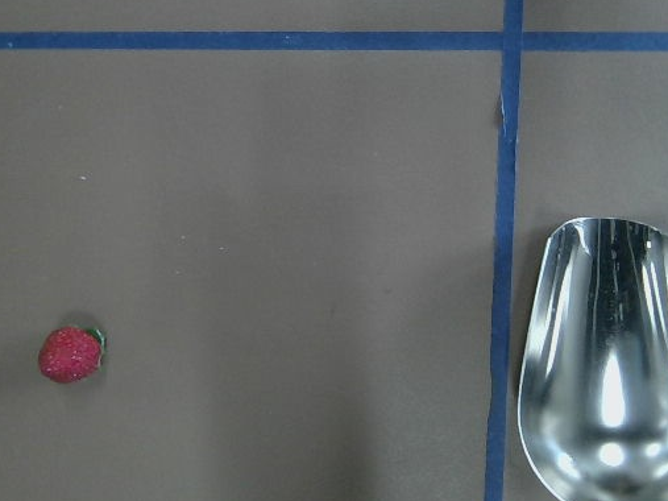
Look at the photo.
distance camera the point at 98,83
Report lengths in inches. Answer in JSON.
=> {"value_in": 14.0}
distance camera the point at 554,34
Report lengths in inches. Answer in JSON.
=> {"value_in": 12.8}
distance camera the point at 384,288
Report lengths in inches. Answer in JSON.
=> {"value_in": 13.5}
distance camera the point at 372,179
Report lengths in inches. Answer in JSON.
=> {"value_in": 13.4}
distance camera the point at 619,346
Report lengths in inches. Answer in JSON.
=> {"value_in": 12.2}
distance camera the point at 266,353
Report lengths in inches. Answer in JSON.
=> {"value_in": 13.8}
